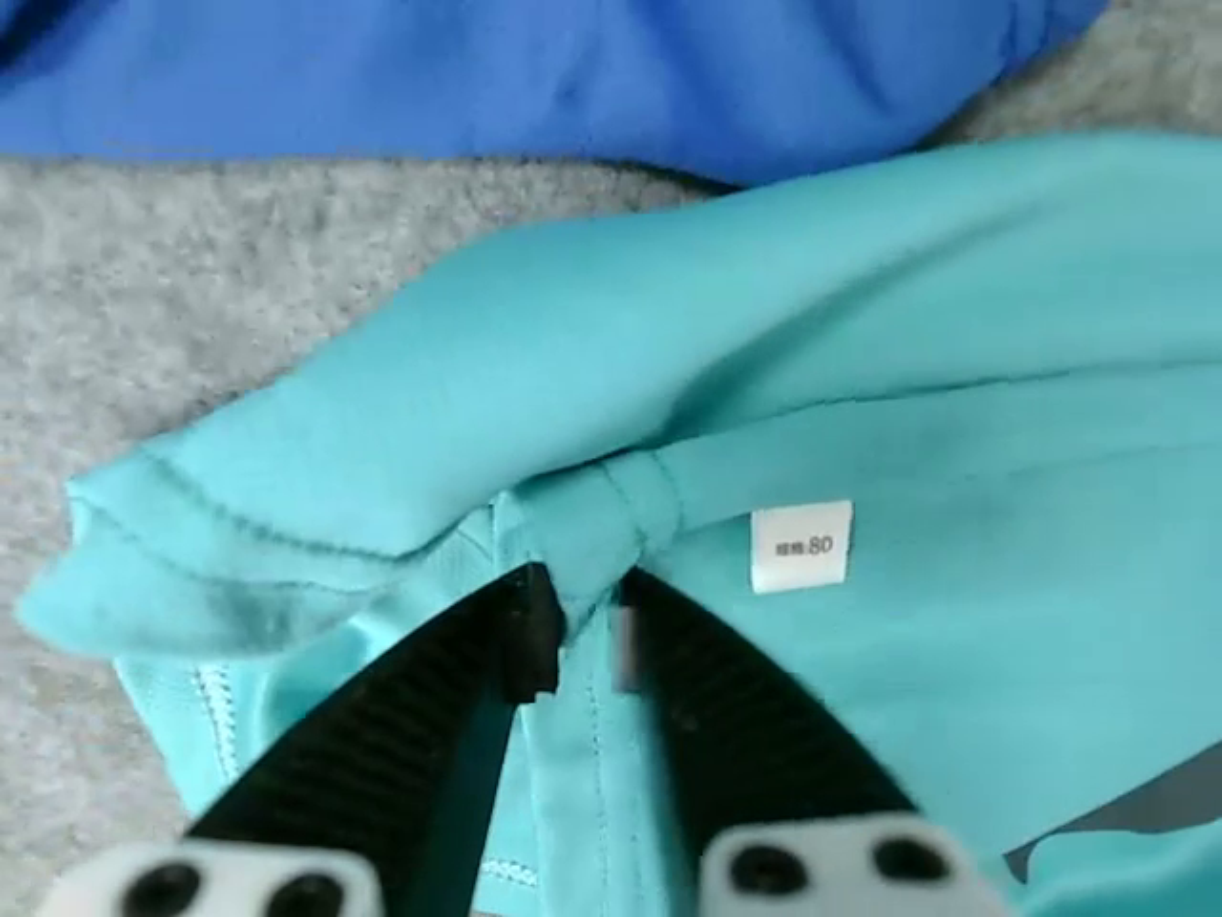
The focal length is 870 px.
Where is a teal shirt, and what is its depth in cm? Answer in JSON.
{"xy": [961, 342], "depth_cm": 13.6}
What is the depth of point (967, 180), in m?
0.12
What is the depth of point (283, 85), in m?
0.12
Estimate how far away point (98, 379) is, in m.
0.15
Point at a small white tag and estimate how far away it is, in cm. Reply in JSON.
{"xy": [799, 543], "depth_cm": 14.9}
